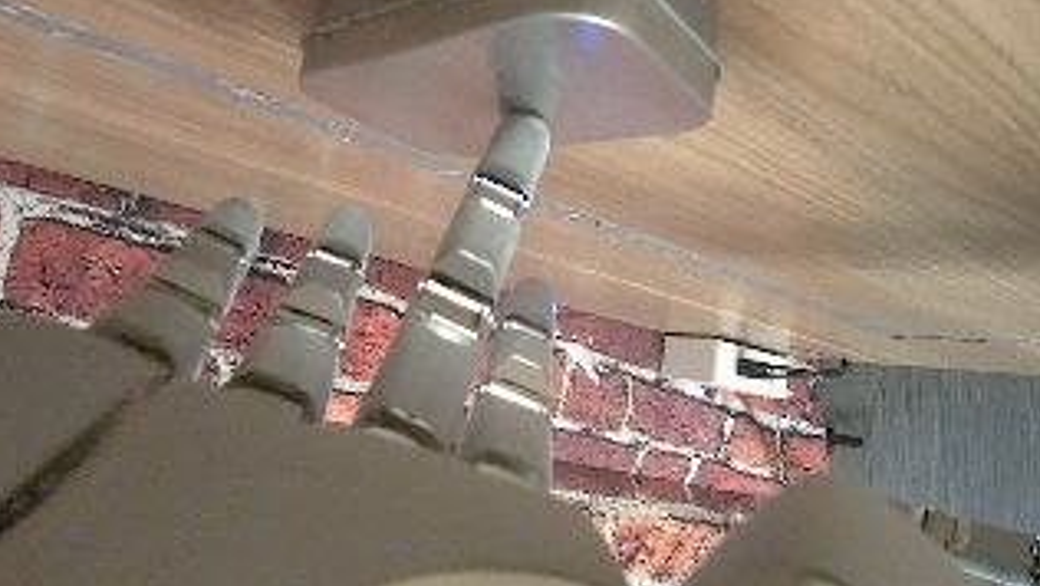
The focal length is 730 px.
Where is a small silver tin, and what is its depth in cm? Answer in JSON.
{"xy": [515, 24], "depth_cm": 13.3}
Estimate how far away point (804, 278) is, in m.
0.424
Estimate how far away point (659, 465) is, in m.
0.810
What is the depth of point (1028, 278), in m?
0.349
